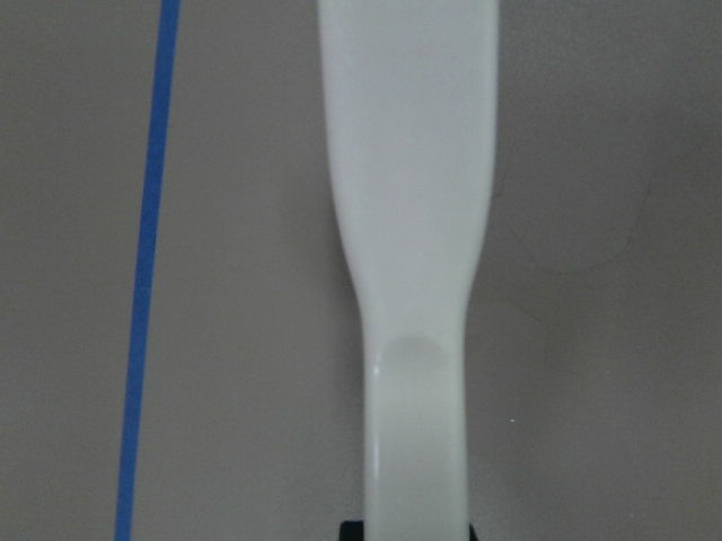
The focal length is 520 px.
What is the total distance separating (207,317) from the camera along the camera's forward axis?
0.894 feet

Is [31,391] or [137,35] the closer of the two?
[137,35]

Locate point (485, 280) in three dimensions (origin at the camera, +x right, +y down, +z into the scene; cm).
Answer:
(5.8, 0.5, 24.4)

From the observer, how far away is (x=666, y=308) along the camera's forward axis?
233 mm

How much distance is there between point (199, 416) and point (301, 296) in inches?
3.48

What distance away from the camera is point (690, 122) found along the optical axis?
8.71 inches

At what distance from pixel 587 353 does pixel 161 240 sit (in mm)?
217

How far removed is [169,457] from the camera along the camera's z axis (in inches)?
11.25

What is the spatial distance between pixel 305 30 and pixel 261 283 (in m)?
0.12

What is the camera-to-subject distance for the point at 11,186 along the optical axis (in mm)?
284

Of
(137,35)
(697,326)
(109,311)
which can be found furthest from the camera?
(109,311)

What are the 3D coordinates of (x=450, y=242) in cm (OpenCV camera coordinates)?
(2.5, -0.7, 14.8)

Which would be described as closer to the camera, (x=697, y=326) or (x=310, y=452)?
(x=697, y=326)

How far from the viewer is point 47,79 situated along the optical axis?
27.2 cm

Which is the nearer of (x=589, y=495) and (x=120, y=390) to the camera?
(x=589, y=495)

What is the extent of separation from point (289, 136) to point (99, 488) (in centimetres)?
22.6

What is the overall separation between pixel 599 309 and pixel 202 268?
0.19m

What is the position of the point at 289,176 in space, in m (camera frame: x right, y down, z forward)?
(-0.036, -0.045, 0.255)

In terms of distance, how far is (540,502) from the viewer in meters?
0.25

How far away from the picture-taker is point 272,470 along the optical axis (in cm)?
27.6

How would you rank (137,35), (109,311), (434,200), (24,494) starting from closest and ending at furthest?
1. (434,200)
2. (137,35)
3. (109,311)
4. (24,494)

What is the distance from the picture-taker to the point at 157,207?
27.0cm

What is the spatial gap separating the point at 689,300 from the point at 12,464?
0.37 m
